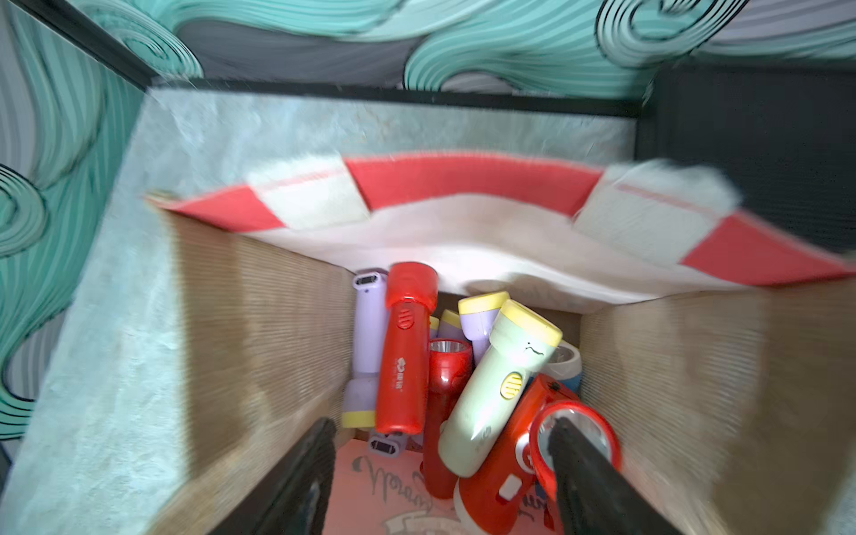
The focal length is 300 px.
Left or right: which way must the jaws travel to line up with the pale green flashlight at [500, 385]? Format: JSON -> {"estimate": "right"}
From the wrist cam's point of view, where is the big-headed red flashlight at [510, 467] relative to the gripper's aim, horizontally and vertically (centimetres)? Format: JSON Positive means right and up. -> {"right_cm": 5.1, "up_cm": -12.3}
